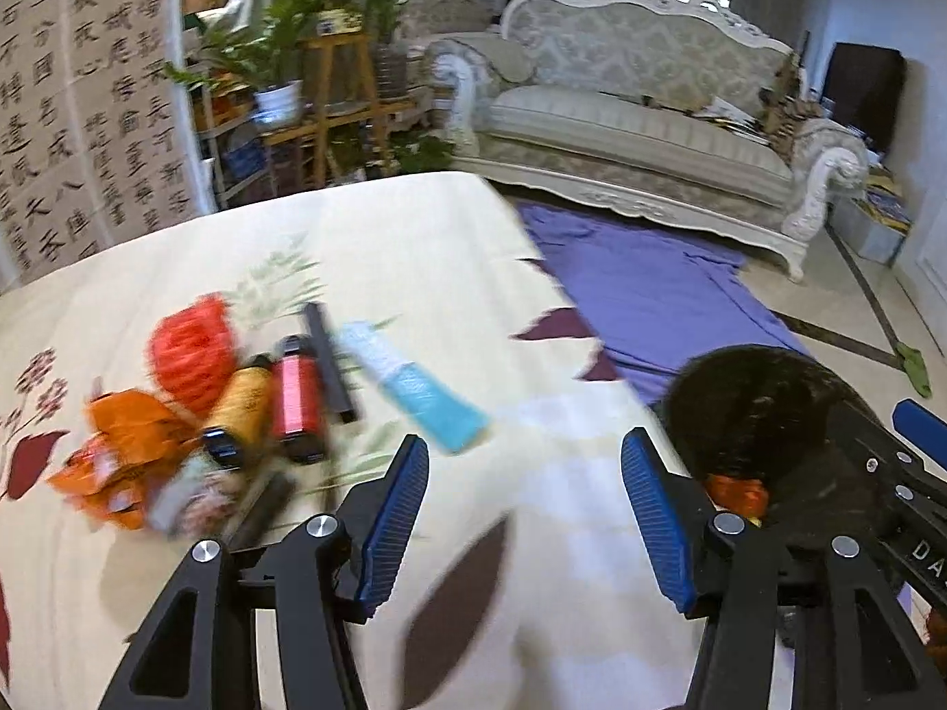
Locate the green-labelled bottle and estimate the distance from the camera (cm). No green-labelled bottle in this image
Locate an amber bottle with one point. [241, 406]
Locate a black pen and estimate the distance from the camera (cm). [330, 369], 20.1 centimeters
Locate a blue tube with one point. [420, 389]
